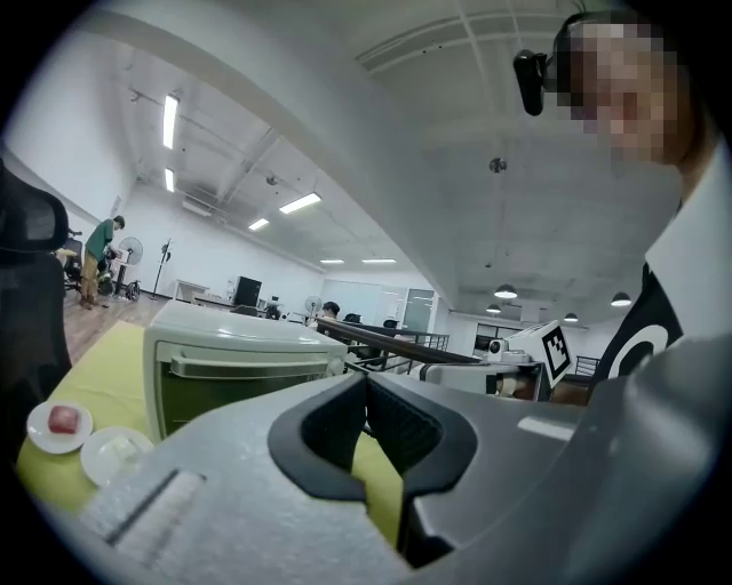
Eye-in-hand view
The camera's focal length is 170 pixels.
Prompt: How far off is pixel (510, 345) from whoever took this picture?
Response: Roughly 18.2 centimetres.

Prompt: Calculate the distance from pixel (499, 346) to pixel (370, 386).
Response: Close to 20.0 centimetres.

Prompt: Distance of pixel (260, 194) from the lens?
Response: Approximately 377.1 centimetres.

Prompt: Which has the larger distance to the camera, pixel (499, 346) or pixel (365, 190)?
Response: Pixel (365, 190) is further.

